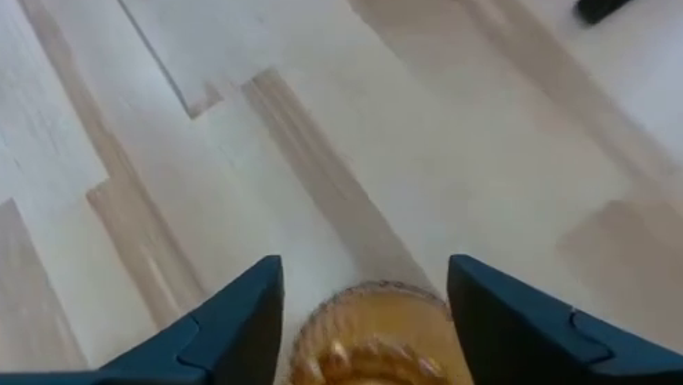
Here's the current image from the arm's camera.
[INFO] the spot at [82, 195]–the spot at [624, 159] distance (meters): 0.22
[INFO] the spot at [305, 77] to the spot at [351, 127] dist (meters): 0.03
[INFO] viewer distance to the spot at [31, 58] (meters): 0.21
[INFO] the spot at [596, 169] to the spot at [421, 91] straight line (meters): 0.07
[INFO] the spot at [421, 91] depth from viewpoint (meters): 0.18
[INFO] the spot at [351, 127] distance from viewpoint (meters): 0.18
[INFO] viewer distance to the spot at [305, 77] (meters): 0.19
[INFO] the spot at [596, 169] distance to camera (meters): 0.17
